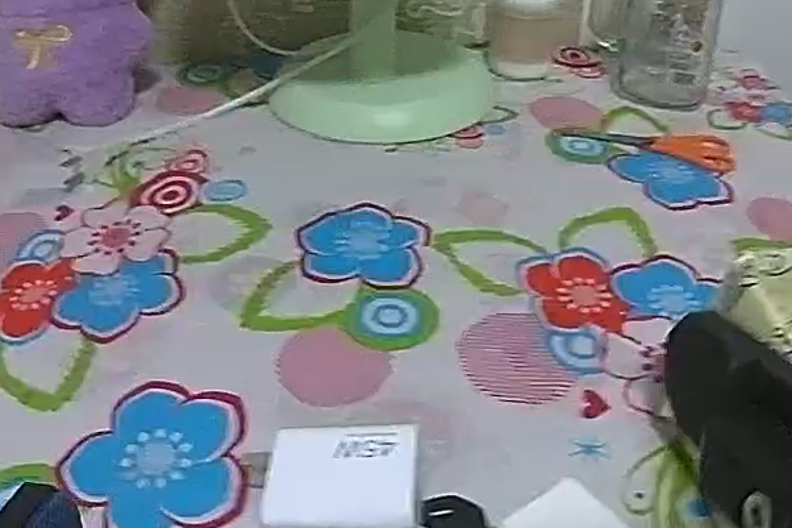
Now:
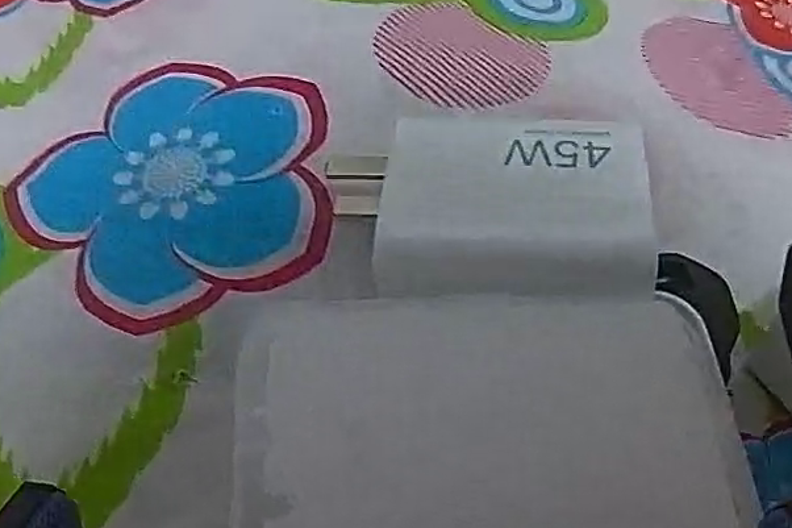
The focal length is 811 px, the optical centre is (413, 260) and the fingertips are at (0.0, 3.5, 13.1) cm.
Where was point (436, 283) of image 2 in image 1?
[298, 525]
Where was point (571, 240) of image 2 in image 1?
[369, 500]
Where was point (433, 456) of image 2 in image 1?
out of view
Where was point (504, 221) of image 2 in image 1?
[333, 492]
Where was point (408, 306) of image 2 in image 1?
out of view
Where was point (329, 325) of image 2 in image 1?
out of view
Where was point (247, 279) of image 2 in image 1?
[201, 524]
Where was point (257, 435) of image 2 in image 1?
out of view
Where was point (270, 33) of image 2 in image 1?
[211, 358]
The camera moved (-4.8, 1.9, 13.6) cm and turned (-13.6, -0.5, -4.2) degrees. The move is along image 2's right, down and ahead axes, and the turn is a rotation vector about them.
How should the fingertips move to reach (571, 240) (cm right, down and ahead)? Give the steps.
Same point in image 1: (369, 500)
Lens distortion: small
Without the rotation = (369, 500) rotated by (13.6, 0.5, 4.2) degrees = (368, 298)
Parallax in x = 368 - 571 = -203 px
Pixels from centre = 368 - 413 = -45 px
Depth = (focal length * move right - pixels from centre * move ahead) / parallax = (811 * (-4.8) - (-45) * 13.6) / (-203) = (-3892.8 - (-612)) / (-203) = -3280.8 / (-203) = 16.2 cm
Right of the camera = (x - centre x) * depth / focal length = (571 - 413) * 16.2 / 811 = 3.2 cm
Down from the camera = (y - centre y) * depth / focal length = (240 - 260) * 16.2 / 811 = -0.4 cm
From the fingertips = (right, down, depth) - fingertips = (3.2, -0.4, 16.2) - (0.0, 3.5, 13.1) = (3.2, -3.9, 3.1) cm
Is that point where the fingertips would close? no
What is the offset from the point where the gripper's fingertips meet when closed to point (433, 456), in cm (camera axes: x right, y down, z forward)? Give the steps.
Same point in image 1: out of view, so can't triangulate
Estimated depth: about 12.3 cm
Right of the camera = (x - centre x) * depth / focal length = (433 - 413) * 12.3 / 811 = 0.3 cm
Down from the camera = (y - centre y) * depth / focal length = (456 - 260) * 12.3 / 811 = 3.0 cm
From the fingertips = (right, down, depth) - fingertips = (0.3, 3.0, 12.3) - (0.0, 3.5, 13.1) = (0.3, -0.5, -0.8) cm
Is that point where the fingertips would close? yes
